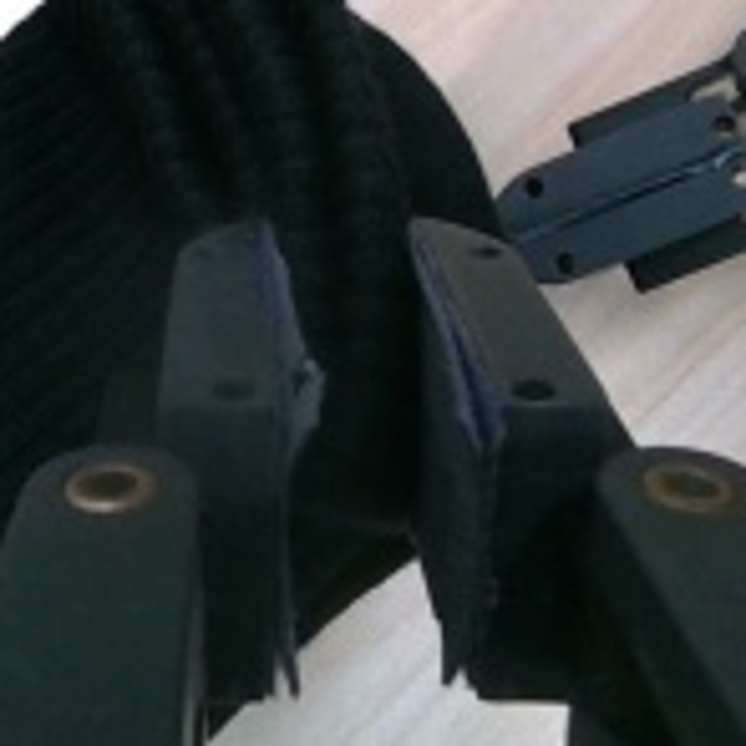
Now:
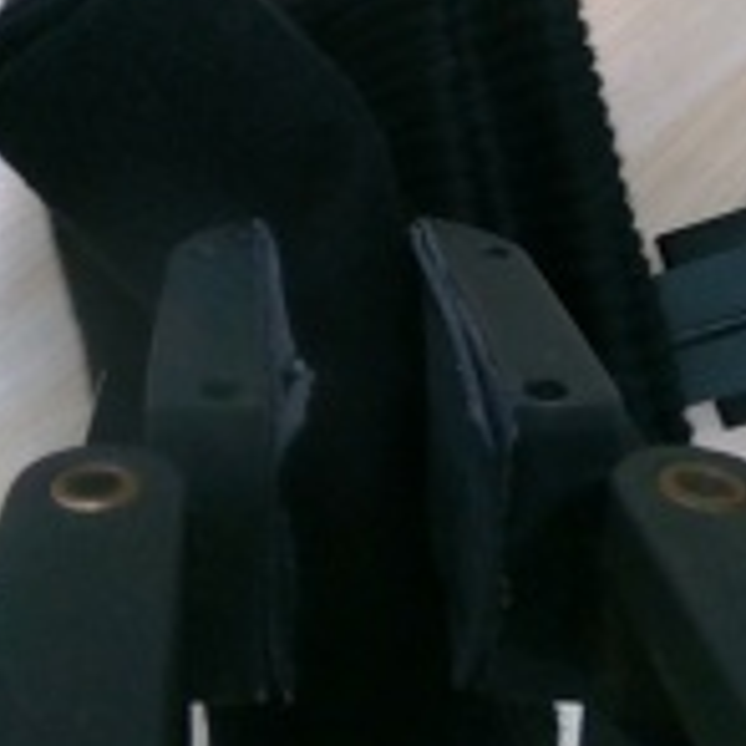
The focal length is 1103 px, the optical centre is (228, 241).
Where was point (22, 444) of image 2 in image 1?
out of view
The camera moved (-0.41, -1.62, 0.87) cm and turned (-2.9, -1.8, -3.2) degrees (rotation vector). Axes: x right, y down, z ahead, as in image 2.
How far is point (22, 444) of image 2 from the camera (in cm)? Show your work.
Same point in image 1: out of view, so can't triangulate
Estimated depth ≈ 14.9 cm
